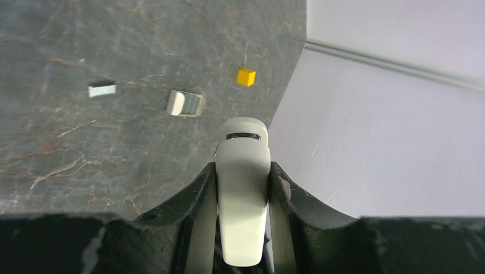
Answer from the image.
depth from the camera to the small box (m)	0.324
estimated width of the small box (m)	0.034
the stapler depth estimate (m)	0.135
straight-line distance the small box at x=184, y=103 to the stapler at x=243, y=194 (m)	0.219
